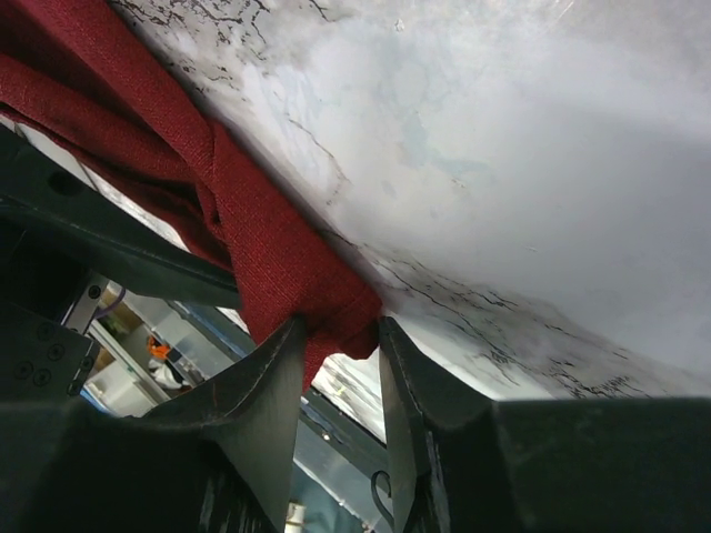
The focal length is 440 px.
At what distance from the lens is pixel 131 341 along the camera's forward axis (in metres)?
2.413

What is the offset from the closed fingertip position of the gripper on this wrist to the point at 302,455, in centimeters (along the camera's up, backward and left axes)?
(-27.0, -52.3, 8.0)

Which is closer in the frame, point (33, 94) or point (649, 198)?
point (649, 198)

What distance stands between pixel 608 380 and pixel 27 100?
20.1 cm

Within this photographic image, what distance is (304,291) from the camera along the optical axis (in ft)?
0.459

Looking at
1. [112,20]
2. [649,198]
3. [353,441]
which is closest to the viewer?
[649,198]

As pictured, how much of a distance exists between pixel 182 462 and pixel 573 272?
80 millimetres

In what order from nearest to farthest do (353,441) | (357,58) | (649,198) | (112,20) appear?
1. (649,198)
2. (357,58)
3. (112,20)
4. (353,441)

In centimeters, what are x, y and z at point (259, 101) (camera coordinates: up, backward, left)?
(4.7, -12.3, 2.8)

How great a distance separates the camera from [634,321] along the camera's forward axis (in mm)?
89

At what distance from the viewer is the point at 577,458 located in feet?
0.102

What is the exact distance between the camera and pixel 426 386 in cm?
8.6

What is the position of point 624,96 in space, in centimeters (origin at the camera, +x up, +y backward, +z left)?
(2.5, -6.3, -3.9)

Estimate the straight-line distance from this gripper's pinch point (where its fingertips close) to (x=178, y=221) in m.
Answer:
0.077

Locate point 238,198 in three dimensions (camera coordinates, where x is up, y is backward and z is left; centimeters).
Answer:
(2.2, -13.6, 3.7)

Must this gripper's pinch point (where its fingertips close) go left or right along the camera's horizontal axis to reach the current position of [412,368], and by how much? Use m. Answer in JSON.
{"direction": "right", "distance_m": 0.018}

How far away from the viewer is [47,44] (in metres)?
0.149

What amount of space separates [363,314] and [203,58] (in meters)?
0.092

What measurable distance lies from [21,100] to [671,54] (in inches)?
7.34

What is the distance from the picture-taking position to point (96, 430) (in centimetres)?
3.9

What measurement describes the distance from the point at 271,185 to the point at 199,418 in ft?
0.283

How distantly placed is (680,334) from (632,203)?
0.031 m

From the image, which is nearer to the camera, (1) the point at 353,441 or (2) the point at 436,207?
(2) the point at 436,207

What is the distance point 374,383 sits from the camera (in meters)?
0.224

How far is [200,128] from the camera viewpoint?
0.137 metres

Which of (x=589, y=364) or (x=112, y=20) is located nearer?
(x=589, y=364)

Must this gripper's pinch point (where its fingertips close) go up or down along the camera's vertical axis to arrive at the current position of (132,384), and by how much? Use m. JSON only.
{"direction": "down", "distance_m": 0.564}
